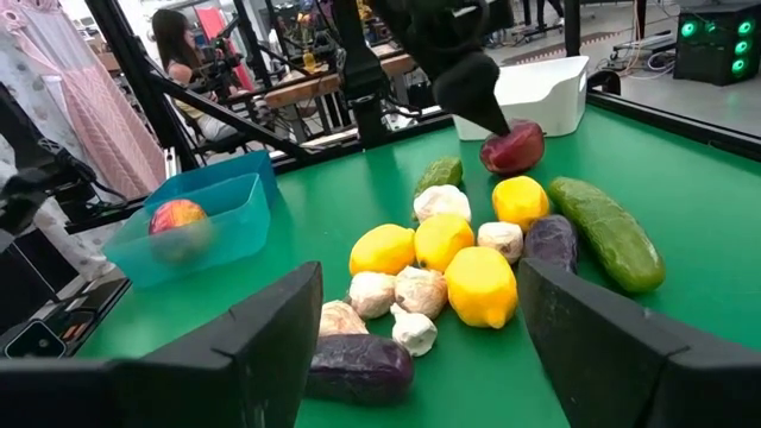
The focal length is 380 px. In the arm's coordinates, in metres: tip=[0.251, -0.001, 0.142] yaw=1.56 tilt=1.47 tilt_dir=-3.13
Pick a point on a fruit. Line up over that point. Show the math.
Fruit: at (514, 146)
Where the gripper would land: below the picture
Offset right in the picture ≈ 0.134 m
Offset up in the picture ≈ 0.372 m
Picture right, in the arm's axes = (cos(yaw), sin(yaw)) = (cos(1.56), sin(1.56)) = (0.011, 1.000)
Picture up, in the arm's axes = (-sin(yaw), cos(yaw)) = (-1.000, 0.011)
Move = offset right × picture right + offset up × picture up = 0.134 × (0.011, 1.000) + 0.372 × (-1.000, 0.011) = (-0.371, 0.138) m
Goal = tip + move = (0.251, -0.001) + (-0.371, 0.138) = (-0.120, 0.137) m
Distance to move = √((-0.371)² + 0.138²) = 0.396 m
Already lined up (within 0.02 m)? 0.396 ≥ 0.02, so no
